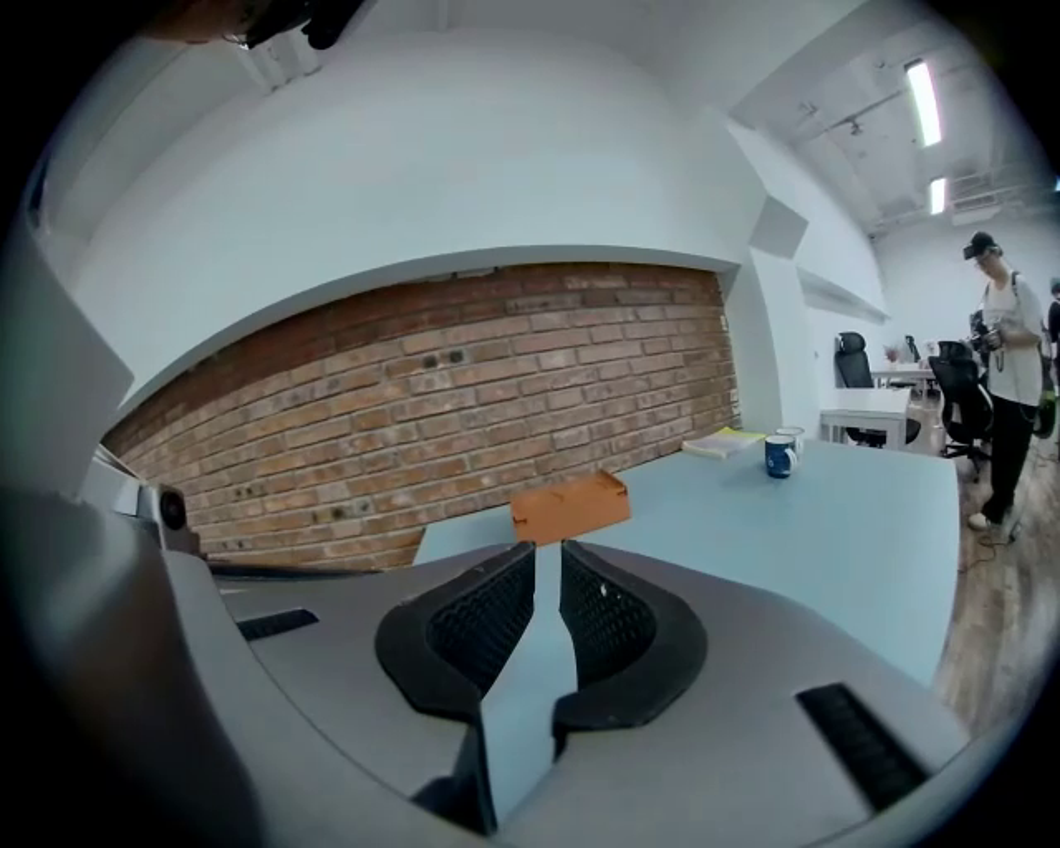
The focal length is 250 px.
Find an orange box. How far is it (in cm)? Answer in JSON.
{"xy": [565, 510], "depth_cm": 47.3}
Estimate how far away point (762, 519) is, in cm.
35.8
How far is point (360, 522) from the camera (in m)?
0.612
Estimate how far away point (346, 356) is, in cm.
58.4
